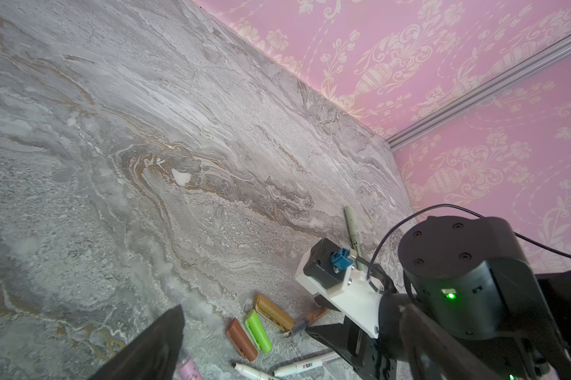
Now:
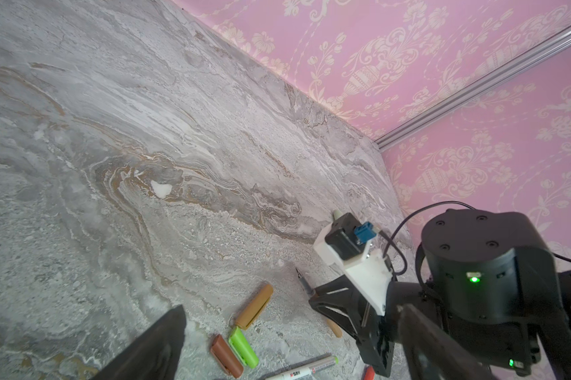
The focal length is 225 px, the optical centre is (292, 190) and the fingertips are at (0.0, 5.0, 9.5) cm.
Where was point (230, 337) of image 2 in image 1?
[246, 321]
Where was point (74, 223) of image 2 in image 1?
[102, 205]
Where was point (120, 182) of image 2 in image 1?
[144, 169]
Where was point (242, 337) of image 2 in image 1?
[257, 321]
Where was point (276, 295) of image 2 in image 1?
[288, 285]
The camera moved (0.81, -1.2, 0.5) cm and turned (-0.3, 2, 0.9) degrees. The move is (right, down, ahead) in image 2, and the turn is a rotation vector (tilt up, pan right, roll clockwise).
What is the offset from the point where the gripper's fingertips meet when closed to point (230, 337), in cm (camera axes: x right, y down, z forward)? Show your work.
In image 1: (246, 321)
Lens distortion: small, but non-square pixels can throw off triangulation
Depth: about 23.2 cm
Right of the camera: about -6.3 cm
Down from the camera: about 14.2 cm
Offset = (right, down, depth) - fingertips = (-6.3, 14.2, 23.2) - (0.0, 5.0, 9.5) = (-6.3, 9.2, 13.7) cm
If I closed now, would that point be between the fingertips? no
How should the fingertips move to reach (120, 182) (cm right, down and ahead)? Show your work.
In image 1: (144, 169)
Lens distortion: small
Without the rotation = (144, 169) rotated by (0.3, -2, -0.9) degrees = (132, 170)
Parallax in x = 132 - 120 = 12 px
Pixels from centre = 132 - 292 = -160 px
Depth = (focal length * move right - pixels from centre * move ahead) / parallax = (225 * 0.81 - (-160) * 0.5) / 12 = (182.25 - (-80)) / 12 = 262.25 / 12 = 21.9 cm
Right of the camera = (x - centre x) * depth / focal length = (120 - 292) * 21.9 / 225 = -16.7 cm
Down from the camera = (y - centre y) * depth / focal length = (182 - 190) * 21.9 / 225 = -0.8 cm
Offset = (right, down, depth) - fingertips = (-16.7, -0.8, 21.9) - (0.0, 5.0, 9.5) = (-16.7, -5.8, 12.4) cm
If I closed now, would that point be between the fingertips? no
